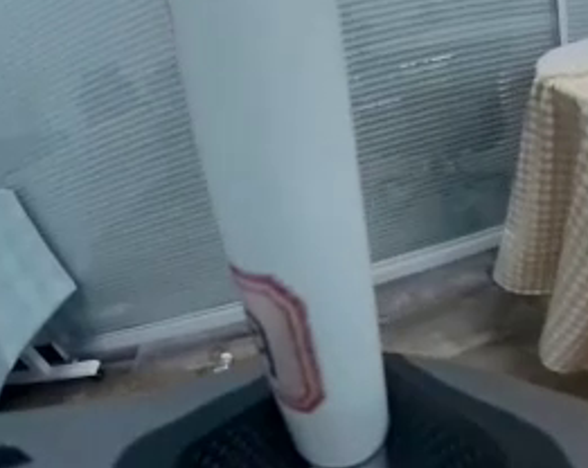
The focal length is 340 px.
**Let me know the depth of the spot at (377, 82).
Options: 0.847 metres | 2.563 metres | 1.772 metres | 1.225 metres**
0.847 metres

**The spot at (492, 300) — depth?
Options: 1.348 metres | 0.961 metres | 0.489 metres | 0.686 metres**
0.961 metres

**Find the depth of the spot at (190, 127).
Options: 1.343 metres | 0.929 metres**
0.929 metres

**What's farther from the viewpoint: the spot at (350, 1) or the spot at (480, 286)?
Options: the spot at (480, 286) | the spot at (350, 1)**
the spot at (480, 286)

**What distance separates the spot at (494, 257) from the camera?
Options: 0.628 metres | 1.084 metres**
1.084 metres

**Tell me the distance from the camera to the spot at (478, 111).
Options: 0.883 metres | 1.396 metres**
0.883 metres

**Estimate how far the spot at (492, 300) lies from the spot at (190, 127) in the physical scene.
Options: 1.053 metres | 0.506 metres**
1.053 metres

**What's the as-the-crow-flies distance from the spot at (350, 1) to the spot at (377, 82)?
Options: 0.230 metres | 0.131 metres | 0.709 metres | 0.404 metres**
0.230 metres

